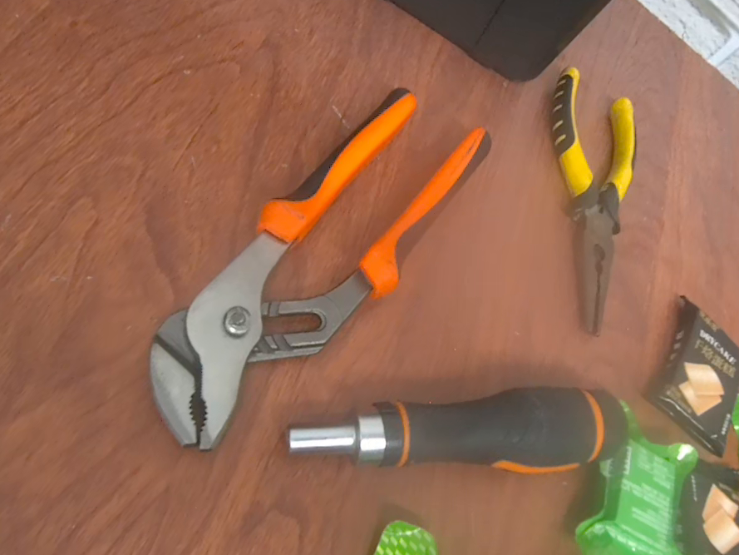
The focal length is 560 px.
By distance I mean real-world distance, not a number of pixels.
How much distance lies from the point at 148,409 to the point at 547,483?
17.8 centimetres

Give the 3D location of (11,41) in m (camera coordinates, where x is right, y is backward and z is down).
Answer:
(-0.143, -0.246, -0.088)

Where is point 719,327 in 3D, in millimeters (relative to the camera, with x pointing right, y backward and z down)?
(210, -317, 29)

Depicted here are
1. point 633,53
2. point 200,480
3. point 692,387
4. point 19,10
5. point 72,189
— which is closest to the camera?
point 200,480

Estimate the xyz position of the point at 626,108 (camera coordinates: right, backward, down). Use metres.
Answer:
(0.168, -0.362, -0.101)

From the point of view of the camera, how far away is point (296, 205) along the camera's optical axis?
9.42 inches

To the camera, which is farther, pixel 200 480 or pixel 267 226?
pixel 267 226

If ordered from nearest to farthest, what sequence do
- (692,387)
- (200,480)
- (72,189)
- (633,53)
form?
(200,480), (72,189), (692,387), (633,53)

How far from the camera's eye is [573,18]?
29.7 centimetres

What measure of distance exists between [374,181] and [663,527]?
0.685ft

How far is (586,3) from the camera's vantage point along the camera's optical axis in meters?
0.287

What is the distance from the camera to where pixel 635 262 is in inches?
13.12

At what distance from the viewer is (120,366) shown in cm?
21.2

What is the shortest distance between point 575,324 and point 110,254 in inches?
8.93

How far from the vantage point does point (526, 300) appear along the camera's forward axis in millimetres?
290

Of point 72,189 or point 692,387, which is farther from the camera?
point 692,387

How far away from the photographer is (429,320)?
0.865 feet

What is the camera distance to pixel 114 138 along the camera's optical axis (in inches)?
9.68

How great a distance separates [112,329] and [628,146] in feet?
1.005

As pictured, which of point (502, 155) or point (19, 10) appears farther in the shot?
point (502, 155)

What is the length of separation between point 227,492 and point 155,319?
68 millimetres

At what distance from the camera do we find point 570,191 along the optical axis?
0.329m

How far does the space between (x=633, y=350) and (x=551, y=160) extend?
117mm
